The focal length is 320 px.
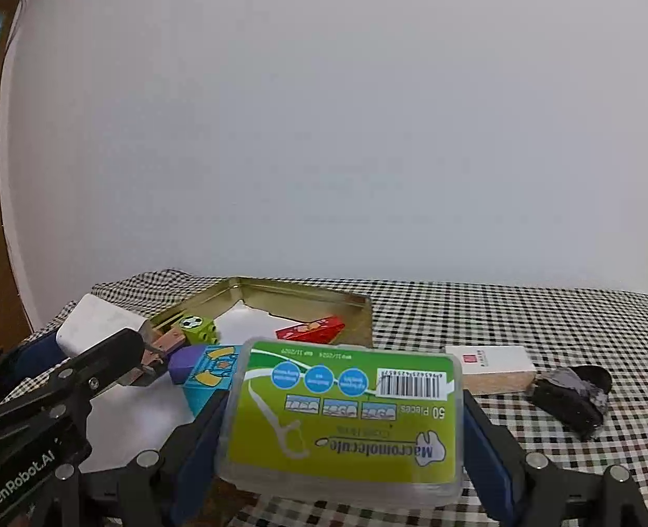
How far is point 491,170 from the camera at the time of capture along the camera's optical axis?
38.4 centimetres

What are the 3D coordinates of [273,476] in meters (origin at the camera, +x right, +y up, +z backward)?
(-0.016, -0.061, -0.078)

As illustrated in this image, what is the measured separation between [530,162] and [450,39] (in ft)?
0.666

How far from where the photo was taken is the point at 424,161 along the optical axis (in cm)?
41.9

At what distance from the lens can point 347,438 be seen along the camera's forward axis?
0.275 feet

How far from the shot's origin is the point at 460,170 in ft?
1.333

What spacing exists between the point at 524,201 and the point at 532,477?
1.395 feet

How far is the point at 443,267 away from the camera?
1.529 feet

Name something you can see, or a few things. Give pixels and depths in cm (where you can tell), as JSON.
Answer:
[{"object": "purple block", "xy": [185, 359]}, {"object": "tray", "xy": [305, 294], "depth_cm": 33.6}, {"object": "checked tablecloth", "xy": [622, 443]}, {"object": "green label", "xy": [341, 417], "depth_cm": 8.8}, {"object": "white block", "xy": [96, 321]}]

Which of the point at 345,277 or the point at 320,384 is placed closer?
the point at 320,384

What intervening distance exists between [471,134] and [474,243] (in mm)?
159

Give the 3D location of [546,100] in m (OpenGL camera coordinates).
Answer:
(0.302, 0.241, -0.327)

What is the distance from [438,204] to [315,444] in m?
0.413

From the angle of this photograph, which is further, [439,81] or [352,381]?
[439,81]

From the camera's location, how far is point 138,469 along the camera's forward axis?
0.059m

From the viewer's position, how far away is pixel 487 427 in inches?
3.06

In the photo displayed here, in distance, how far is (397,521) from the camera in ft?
0.477

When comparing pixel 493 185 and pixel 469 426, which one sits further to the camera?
pixel 493 185
